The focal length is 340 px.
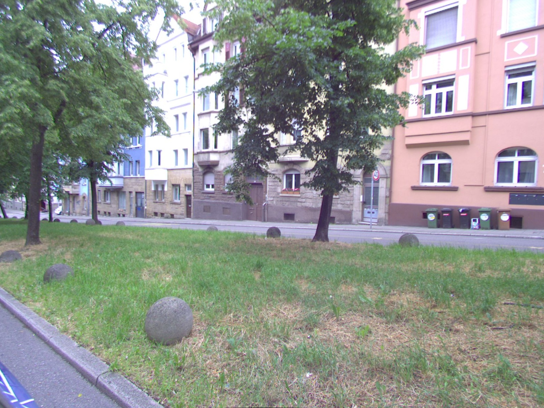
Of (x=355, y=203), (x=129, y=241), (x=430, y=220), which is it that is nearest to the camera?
(x=129, y=241)

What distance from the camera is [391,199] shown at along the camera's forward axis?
710 inches

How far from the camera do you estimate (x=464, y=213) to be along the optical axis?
1522 cm

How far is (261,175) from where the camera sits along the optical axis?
391 inches

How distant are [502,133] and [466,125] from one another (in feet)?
4.64

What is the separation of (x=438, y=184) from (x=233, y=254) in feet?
42.8

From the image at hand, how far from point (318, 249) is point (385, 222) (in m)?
11.8

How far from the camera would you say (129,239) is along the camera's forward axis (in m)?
11.6

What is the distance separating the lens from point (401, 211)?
17.6m

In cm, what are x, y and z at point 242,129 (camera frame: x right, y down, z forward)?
(-77, -189, 880)

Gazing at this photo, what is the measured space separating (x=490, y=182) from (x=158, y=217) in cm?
2849

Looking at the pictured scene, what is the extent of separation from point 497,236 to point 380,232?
4.53 m

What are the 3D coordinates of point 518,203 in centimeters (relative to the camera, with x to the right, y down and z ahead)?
(1042, -1, 1446)

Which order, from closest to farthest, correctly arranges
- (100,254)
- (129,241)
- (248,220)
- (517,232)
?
1. (100,254)
2. (129,241)
3. (517,232)
4. (248,220)

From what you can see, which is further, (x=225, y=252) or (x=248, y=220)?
(x=248, y=220)

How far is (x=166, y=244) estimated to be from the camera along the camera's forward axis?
29.9ft

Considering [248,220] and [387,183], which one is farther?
[248,220]

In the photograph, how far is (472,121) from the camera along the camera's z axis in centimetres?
1549

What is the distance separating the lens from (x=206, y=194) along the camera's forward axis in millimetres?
28672

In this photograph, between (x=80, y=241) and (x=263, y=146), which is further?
(x=80, y=241)

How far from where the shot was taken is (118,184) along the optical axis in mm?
38915

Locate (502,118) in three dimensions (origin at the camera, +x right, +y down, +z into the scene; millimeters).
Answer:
(9958, -3608, 14774)

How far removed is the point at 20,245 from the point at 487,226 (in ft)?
59.4
